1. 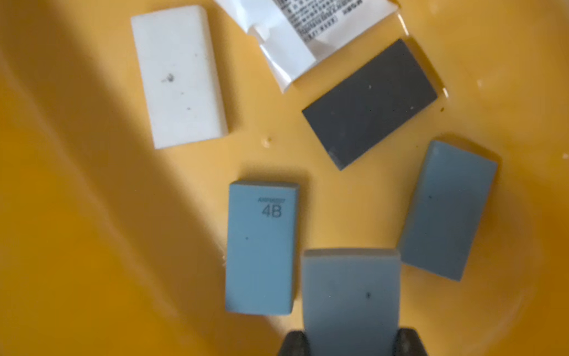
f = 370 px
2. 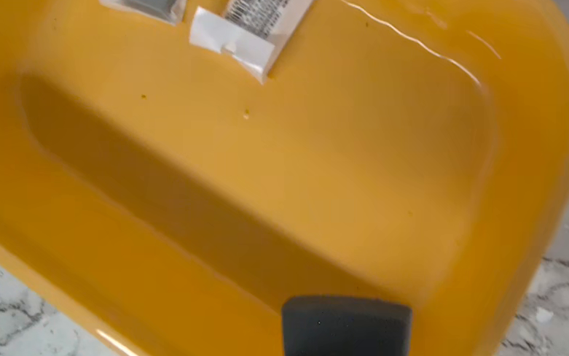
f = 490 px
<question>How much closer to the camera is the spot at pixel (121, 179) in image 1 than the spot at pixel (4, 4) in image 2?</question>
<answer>78 mm</answer>
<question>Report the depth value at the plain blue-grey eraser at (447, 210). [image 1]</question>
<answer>135 mm</answer>
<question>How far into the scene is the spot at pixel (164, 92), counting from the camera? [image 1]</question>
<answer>138 mm</answer>
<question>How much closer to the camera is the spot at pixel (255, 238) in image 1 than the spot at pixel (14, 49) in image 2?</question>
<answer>98 mm</answer>
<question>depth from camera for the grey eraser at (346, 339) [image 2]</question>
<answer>94 mm</answer>
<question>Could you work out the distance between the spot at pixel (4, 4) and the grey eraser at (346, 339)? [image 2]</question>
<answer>218 mm</answer>
